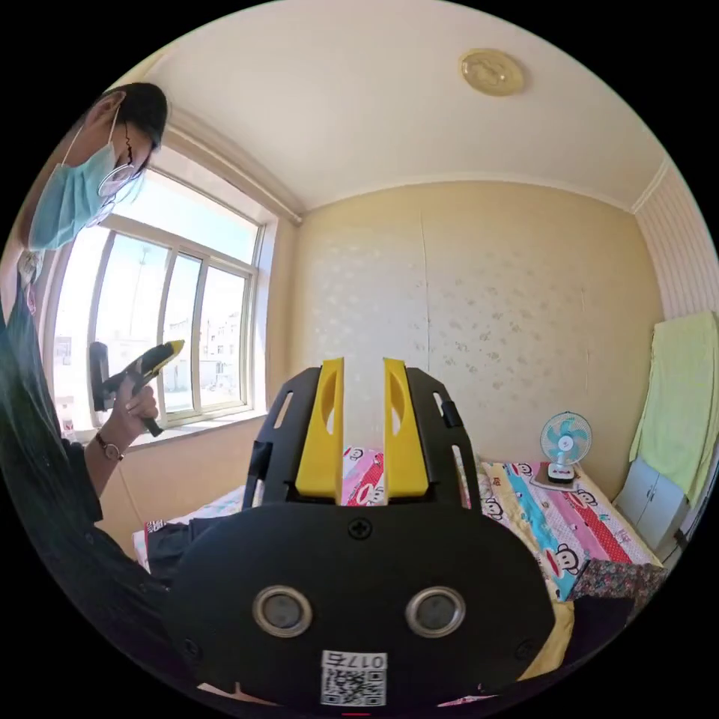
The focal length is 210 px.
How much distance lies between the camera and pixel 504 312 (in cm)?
136.5

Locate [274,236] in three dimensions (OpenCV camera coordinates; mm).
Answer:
(-932, -1394, 1877)

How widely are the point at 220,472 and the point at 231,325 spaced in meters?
1.34

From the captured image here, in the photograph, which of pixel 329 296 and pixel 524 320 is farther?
pixel 329 296

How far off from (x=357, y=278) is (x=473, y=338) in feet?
3.78

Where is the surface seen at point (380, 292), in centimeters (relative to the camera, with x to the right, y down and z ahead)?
(17.8, -64.3, 175.7)

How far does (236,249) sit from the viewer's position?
1720mm

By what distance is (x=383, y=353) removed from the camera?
1734 mm

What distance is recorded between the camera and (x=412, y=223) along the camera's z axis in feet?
5.35

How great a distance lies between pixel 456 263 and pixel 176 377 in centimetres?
247.3

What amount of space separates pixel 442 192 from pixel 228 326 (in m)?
2.46

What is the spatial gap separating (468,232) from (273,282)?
191.8 centimetres

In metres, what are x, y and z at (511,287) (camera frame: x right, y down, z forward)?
(1.213, -0.626, 1.330)

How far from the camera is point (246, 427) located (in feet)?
5.35

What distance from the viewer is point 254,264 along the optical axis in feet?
6.29

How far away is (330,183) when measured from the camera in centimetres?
169.1

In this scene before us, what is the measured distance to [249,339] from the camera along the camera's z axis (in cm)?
193.0

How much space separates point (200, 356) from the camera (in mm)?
1482

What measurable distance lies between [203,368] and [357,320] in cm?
145.5

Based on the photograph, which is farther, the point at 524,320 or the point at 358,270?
the point at 358,270
